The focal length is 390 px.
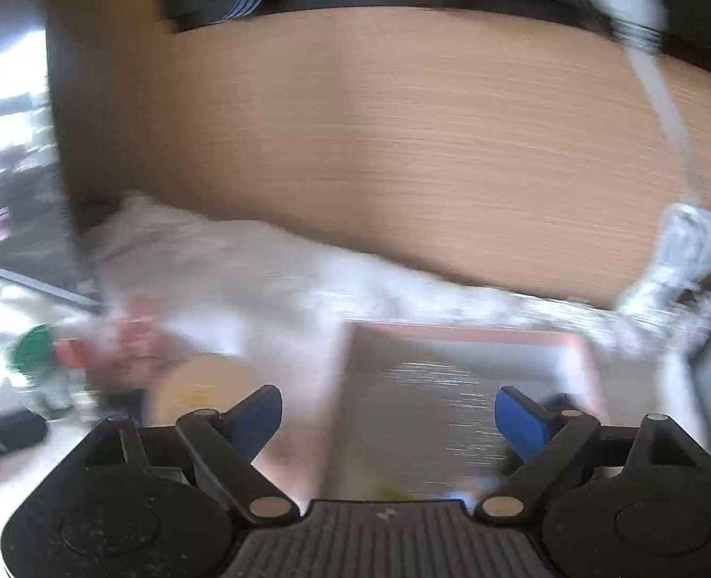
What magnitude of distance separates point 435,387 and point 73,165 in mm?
486

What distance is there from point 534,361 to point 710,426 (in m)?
0.166

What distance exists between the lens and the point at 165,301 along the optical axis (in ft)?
1.155

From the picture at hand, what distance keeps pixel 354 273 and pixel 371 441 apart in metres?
0.143

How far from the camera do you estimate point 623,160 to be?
0.763ft

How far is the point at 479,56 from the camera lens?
0.746ft

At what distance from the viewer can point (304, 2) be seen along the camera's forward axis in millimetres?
229

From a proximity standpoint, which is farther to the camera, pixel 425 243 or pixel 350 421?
pixel 425 243

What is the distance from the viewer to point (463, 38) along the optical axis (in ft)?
0.732

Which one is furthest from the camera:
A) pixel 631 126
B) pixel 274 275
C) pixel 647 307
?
pixel 274 275

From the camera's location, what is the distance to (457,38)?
8.82 inches

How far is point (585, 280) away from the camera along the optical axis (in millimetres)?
305

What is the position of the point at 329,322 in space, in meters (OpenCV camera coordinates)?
(-0.022, 0.029, 0.339)

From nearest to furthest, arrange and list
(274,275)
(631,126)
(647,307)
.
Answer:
(631,126) → (647,307) → (274,275)

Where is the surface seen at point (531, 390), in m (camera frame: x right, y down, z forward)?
(0.148, 0.086, 0.300)

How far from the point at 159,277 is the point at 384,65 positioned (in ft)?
0.917

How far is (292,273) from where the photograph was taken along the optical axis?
13.46 inches

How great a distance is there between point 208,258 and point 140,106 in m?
0.176

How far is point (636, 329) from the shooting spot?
251 mm

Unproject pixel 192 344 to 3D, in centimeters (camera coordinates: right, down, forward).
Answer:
(-15.2, 5.1, 34.1)

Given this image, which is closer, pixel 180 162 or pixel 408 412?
pixel 408 412

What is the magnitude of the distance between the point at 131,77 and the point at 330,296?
0.300 m

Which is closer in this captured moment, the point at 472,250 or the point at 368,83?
the point at 368,83
